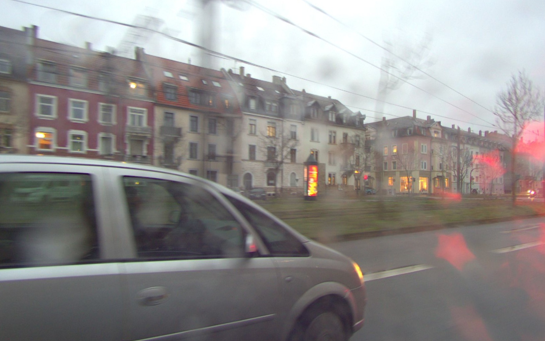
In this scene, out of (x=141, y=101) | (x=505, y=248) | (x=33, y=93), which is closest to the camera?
(x=505, y=248)

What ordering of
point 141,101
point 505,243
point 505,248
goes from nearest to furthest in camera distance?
point 505,248, point 505,243, point 141,101

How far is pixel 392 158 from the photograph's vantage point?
7625 cm

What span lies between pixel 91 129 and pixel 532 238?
122 feet

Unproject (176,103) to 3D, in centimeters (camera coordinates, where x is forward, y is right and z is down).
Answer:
(4036, -1175, -784)

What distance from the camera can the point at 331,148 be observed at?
2235 inches

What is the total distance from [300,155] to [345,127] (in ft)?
39.2

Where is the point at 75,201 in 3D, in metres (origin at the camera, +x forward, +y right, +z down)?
(1.83, -1.10, 0.17)

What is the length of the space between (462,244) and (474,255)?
1.37 meters

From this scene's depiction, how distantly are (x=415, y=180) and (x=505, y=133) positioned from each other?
54.0 m

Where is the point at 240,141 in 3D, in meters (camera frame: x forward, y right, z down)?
(7.87, -0.76, -0.66)

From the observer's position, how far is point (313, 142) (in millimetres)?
53795

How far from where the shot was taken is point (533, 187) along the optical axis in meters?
58.0

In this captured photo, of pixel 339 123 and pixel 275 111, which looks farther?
pixel 339 123

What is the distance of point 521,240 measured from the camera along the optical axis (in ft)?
29.0

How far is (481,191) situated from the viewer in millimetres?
42488

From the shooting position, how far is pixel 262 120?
4804 cm

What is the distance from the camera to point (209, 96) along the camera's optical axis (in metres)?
7.64

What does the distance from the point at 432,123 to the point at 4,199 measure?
8374cm

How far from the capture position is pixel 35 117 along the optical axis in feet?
105

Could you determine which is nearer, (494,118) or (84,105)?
(494,118)

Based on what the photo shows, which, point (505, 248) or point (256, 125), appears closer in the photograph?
point (505, 248)

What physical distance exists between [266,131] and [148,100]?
55.4 feet
